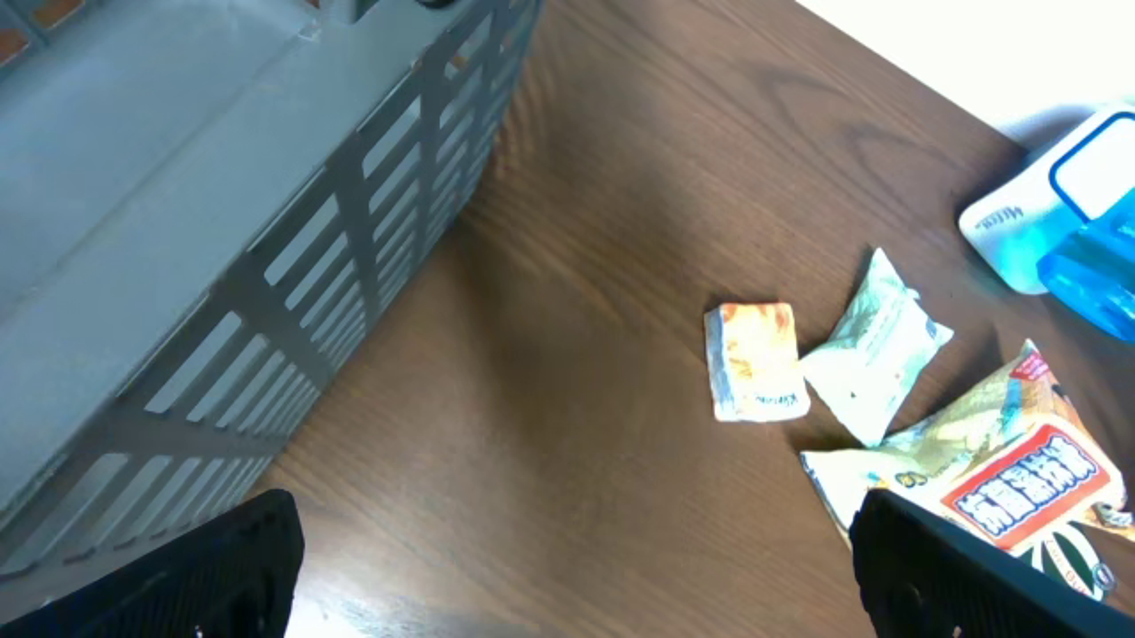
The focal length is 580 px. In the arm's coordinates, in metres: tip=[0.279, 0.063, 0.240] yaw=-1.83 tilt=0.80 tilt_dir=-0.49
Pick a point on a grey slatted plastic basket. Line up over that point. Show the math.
Grey slatted plastic basket: pixel (199, 295)
Spot straight below the gripper: (464, 512)
Offset right in the picture ≈ -0.057 m
Offset up in the picture ≈ 0.031 m
Picture right, in the arm's axes = (cos(yaw), sin(yaw)) = (cos(-1.83), sin(-1.83)) = (-0.256, -0.967)
Picture up, in the arm's axes = (-sin(yaw), cos(yaw)) = (0.967, -0.256)
Move = offset right * picture right + offset up * picture up = -0.057 * (-0.256, -0.967) + 0.031 * (0.967, -0.256) = (0.045, 0.047) m
New position = tip + move = (0.279, 0.063) + (0.045, 0.047) = (0.324, 0.110) m
Distance to move = sqrt(0.045^2 + 0.047^2) = 0.065 m
Already lined up (within 0.02 m)? 0.065 >= 0.02, so no
